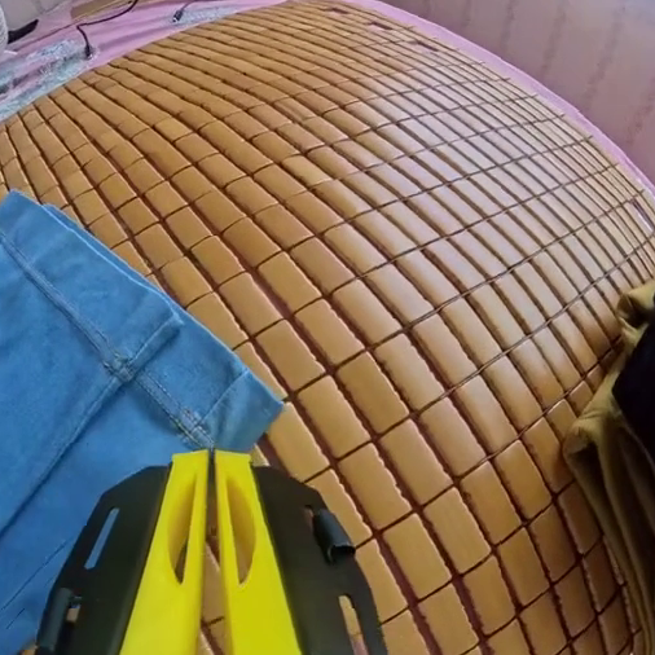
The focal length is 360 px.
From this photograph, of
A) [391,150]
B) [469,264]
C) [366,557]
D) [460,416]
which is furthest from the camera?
[391,150]

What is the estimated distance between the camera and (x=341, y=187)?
0.761 feet

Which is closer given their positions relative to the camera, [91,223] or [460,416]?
[460,416]

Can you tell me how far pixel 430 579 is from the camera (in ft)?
0.425

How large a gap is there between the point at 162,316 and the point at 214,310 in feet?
0.086

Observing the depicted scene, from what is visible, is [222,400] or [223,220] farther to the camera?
[223,220]

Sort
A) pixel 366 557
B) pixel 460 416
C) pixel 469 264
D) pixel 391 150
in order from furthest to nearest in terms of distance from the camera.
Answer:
pixel 391 150
pixel 469 264
pixel 460 416
pixel 366 557

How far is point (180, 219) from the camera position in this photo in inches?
8.34

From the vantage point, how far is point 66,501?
12.6 cm

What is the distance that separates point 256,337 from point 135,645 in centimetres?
14.4

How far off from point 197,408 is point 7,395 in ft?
0.392

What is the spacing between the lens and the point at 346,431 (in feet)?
0.511

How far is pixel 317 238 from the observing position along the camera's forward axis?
0.207 metres

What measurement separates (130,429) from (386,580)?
136mm

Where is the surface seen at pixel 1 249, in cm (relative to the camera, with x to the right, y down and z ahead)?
(-22.0, -7.8, 19.7)

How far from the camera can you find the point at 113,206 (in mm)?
219

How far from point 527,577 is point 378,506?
0.270 feet

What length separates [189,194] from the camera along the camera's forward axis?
22.3cm

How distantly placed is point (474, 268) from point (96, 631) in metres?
0.228

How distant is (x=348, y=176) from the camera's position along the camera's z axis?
23.8cm

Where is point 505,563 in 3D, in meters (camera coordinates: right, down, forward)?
(0.088, 0.094, 0.135)

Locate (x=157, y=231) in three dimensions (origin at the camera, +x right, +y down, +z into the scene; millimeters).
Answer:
(-97, -64, 208)

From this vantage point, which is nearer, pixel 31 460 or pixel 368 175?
pixel 31 460
